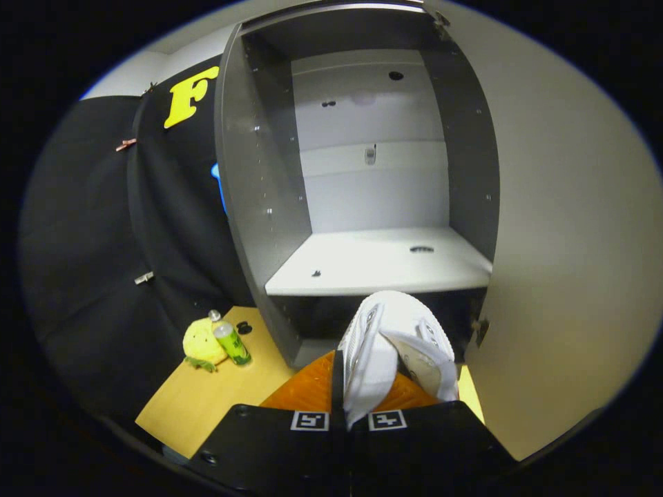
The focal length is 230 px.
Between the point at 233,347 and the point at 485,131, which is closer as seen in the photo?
the point at 485,131

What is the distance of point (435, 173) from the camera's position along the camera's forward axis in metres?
0.459

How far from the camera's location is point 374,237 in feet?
1.561

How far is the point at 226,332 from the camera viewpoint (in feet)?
1.556

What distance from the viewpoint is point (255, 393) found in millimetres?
427

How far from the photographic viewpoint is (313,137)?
47.4 centimetres

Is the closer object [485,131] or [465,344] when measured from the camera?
[485,131]

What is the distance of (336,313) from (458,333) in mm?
286

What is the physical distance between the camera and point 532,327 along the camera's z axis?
15.2 centimetres

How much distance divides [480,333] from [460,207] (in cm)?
28.1

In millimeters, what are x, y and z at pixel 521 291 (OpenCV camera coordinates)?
(210, 53, 182)

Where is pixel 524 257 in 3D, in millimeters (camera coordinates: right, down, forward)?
(207, 8, 178)

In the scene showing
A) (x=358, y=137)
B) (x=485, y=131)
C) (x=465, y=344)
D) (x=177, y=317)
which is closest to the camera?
(x=485, y=131)

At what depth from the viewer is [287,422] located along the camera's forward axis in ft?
0.189

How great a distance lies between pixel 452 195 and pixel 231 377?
767 mm

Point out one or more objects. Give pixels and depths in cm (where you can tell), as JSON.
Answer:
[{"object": "open shoe cabinet", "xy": [358, 172], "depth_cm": 49.8}, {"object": "wooden tabletop", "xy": [206, 397], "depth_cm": 39.5}, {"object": "door", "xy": [565, 276]}]

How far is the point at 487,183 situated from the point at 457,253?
5.50 inches

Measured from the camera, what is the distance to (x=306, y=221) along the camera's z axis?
52.8 centimetres
